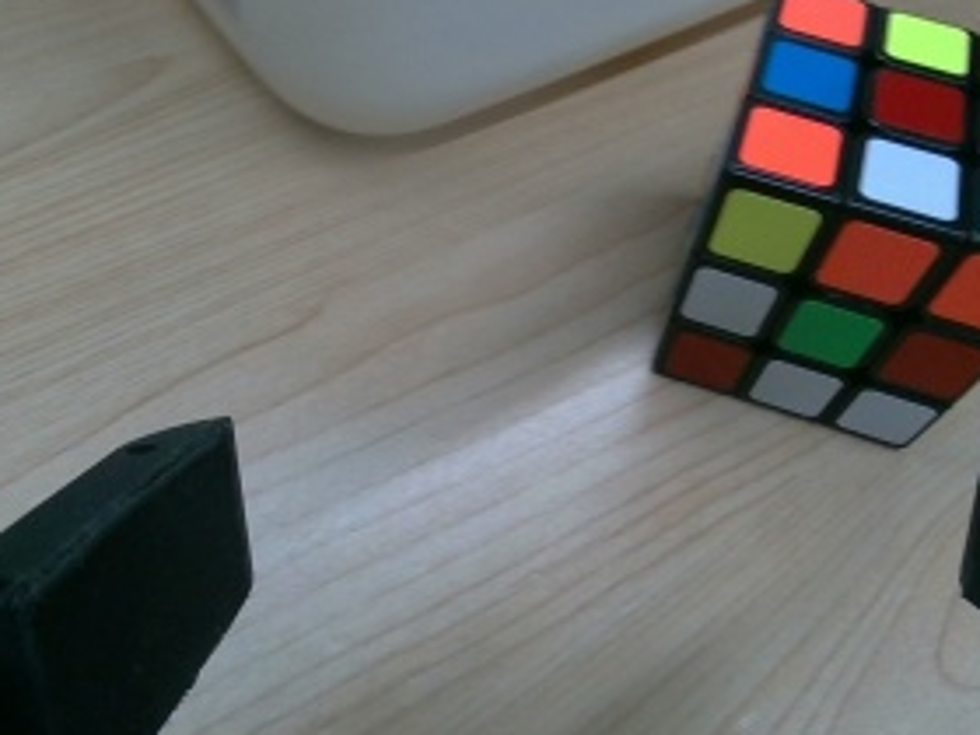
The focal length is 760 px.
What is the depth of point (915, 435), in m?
0.155
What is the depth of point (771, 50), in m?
0.129
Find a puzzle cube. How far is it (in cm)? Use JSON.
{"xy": [890, 250], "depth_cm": 11.8}
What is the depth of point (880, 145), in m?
0.120
